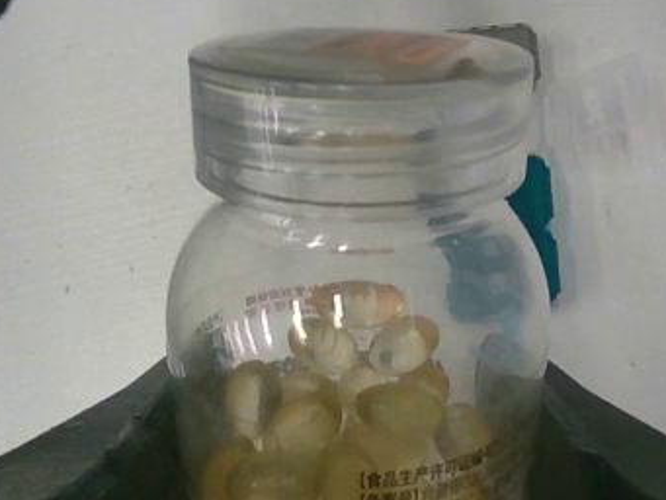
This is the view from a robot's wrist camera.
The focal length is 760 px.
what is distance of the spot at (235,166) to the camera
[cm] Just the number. 7.9
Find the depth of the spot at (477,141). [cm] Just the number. 7.6
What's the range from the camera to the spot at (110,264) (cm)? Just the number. 32.8
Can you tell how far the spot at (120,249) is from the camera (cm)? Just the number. 32.9
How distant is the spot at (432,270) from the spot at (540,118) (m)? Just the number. 0.252
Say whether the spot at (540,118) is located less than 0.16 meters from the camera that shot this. No.
